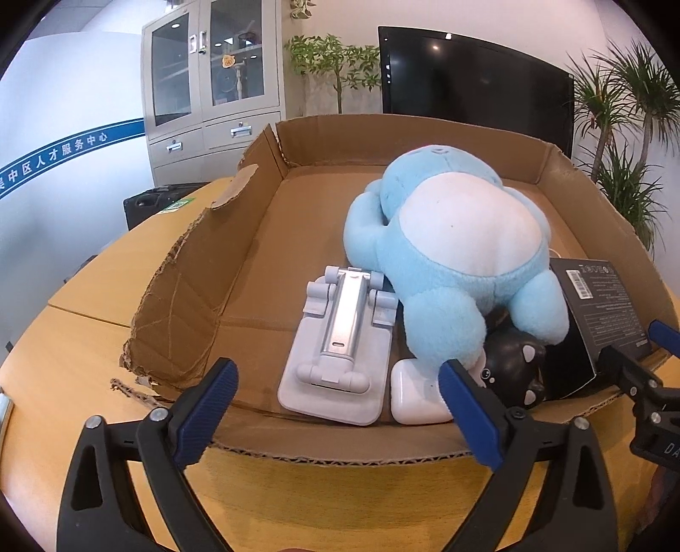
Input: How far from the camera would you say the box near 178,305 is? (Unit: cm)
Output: 14.9 centimetres from the camera.
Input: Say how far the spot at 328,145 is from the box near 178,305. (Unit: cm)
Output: That's roughly 27.8 centimetres.
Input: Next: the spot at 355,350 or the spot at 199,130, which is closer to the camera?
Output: Pretty sure it's the spot at 355,350.
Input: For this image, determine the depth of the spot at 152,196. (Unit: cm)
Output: Roughly 83.7 centimetres.
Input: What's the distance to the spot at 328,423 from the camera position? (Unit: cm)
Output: Maybe 14.0 centimetres.
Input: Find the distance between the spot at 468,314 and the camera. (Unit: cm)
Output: That's 12.5 centimetres.
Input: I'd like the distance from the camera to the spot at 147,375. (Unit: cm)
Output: About 11.6 centimetres.
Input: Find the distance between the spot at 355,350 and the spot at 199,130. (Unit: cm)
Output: About 126.0 centimetres apart.
